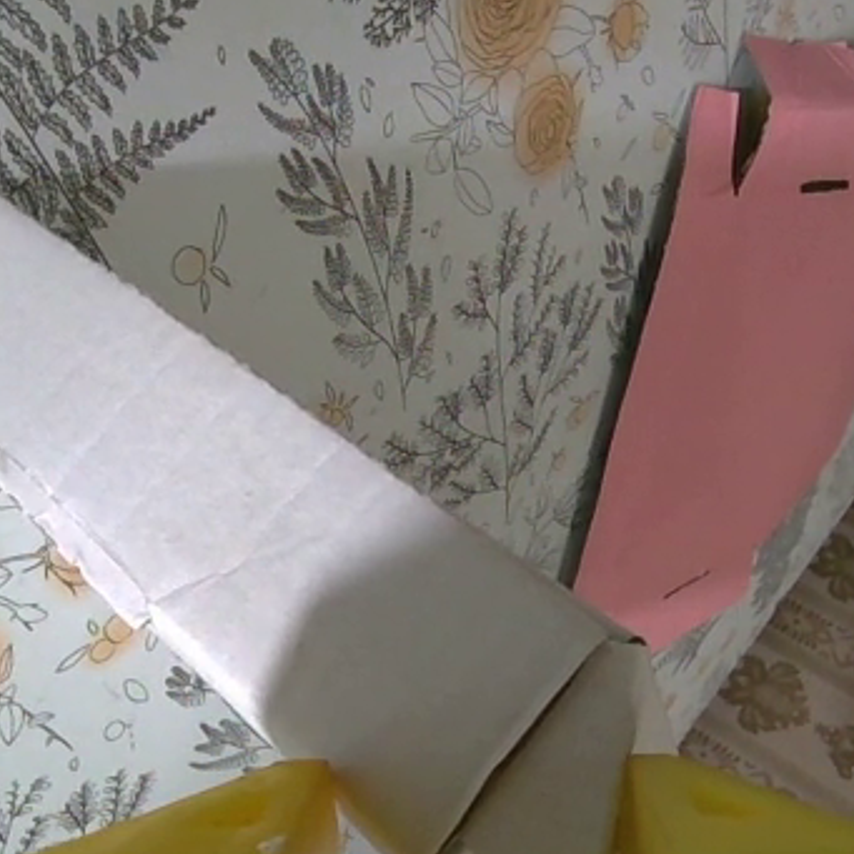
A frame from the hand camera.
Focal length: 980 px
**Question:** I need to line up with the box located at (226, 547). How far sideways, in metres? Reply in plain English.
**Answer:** For the box located at (226, 547): 0.028 m left.

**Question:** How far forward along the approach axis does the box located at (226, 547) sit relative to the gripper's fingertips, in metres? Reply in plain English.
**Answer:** Estimated 0.026 m.

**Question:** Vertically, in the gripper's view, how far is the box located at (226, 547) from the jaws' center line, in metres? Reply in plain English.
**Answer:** Jog 0.013 m up.

